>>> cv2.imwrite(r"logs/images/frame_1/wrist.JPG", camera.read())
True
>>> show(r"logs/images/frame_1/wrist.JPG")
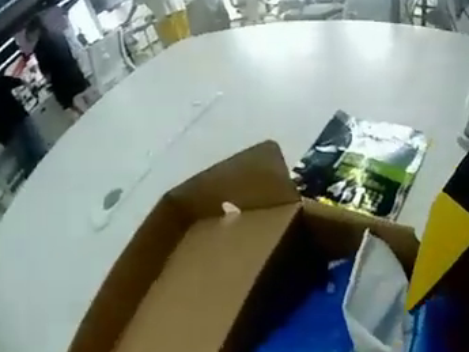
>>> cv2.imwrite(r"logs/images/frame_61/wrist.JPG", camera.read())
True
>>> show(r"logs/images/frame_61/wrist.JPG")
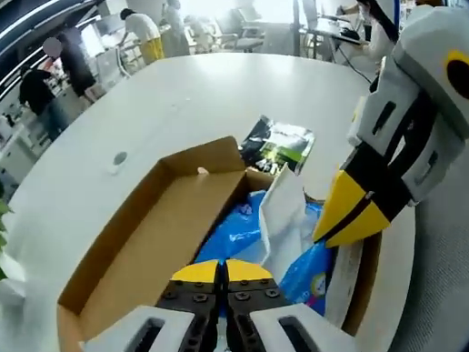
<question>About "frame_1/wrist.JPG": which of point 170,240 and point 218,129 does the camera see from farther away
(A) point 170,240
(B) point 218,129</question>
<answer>B</answer>
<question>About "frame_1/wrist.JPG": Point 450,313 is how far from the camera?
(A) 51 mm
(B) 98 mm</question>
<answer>B</answer>
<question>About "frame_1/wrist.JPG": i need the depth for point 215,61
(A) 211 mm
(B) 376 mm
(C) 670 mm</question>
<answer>C</answer>
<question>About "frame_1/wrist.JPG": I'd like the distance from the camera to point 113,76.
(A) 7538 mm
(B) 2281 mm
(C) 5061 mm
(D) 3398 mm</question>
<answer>B</answer>
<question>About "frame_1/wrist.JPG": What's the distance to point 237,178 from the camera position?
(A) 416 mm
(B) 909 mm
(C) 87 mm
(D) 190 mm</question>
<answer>D</answer>
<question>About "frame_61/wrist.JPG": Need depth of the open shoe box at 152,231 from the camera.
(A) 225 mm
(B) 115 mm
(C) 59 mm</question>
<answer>A</answer>
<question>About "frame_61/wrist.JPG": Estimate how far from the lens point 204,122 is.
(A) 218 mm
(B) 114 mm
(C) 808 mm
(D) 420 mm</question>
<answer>D</answer>
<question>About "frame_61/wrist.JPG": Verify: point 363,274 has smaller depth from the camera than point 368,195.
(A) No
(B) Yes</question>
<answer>A</answer>
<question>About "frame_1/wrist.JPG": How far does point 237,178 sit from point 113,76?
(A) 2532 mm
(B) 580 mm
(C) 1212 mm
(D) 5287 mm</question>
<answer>A</answer>
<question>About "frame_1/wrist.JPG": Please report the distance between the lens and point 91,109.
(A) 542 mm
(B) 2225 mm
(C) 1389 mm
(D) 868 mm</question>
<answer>D</answer>
